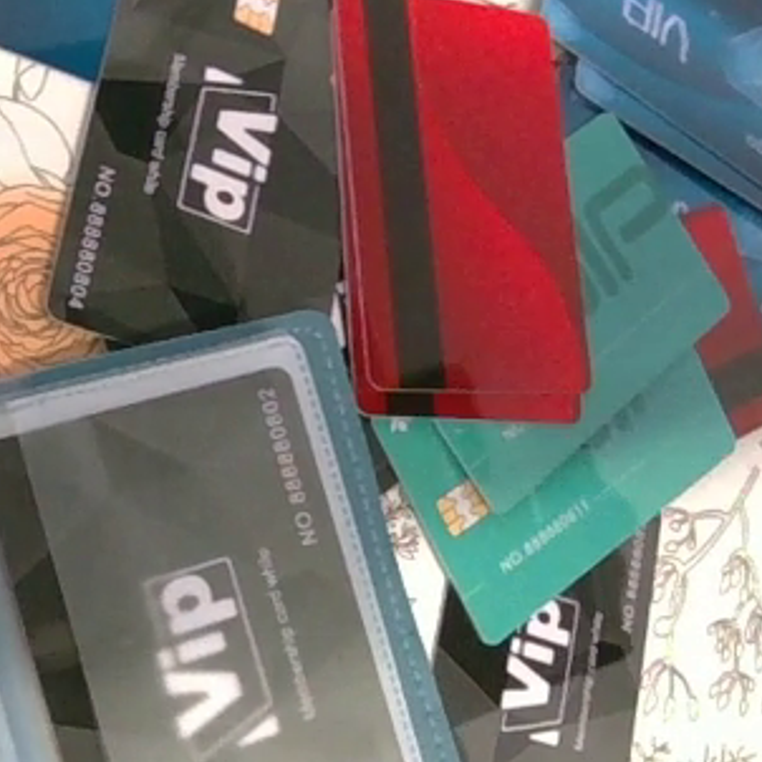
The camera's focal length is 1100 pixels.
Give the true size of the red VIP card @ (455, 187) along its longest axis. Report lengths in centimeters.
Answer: 9.0 centimeters
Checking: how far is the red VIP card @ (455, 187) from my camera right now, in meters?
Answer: 0.223 meters
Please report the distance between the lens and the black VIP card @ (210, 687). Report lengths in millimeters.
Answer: 175 millimeters
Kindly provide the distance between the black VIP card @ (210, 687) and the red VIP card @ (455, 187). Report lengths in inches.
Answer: 4.5 inches
